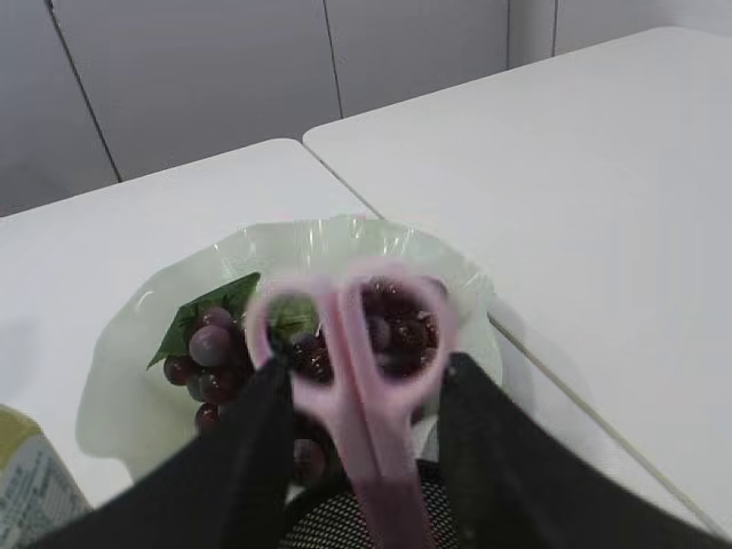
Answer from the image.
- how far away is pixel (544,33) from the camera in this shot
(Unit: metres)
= 1.166
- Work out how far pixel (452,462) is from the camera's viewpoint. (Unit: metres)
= 0.108
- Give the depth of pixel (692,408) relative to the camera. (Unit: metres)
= 0.292
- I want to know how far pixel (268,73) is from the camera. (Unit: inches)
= 39.4
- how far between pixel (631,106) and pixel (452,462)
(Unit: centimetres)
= 61.2
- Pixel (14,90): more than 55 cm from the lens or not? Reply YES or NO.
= YES
